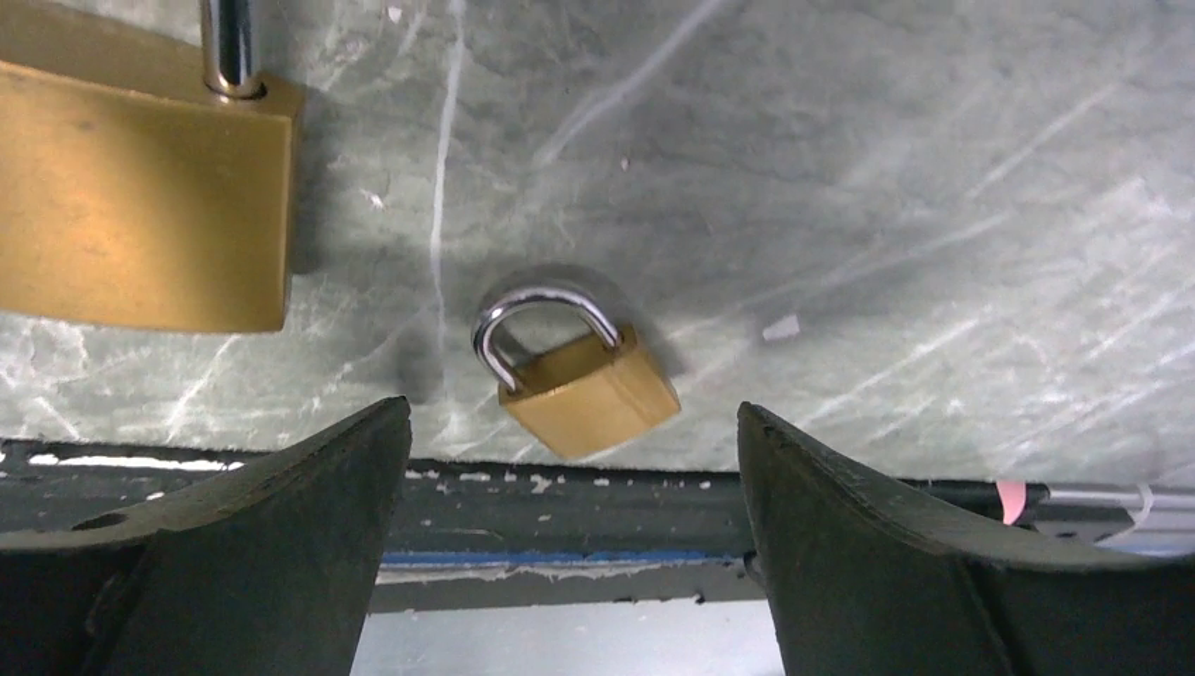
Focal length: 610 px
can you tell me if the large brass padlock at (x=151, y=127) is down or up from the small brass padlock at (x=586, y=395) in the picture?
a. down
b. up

b.

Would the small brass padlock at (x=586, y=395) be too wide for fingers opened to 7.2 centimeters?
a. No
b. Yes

a.

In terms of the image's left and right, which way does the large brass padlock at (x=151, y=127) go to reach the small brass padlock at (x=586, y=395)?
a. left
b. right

b.

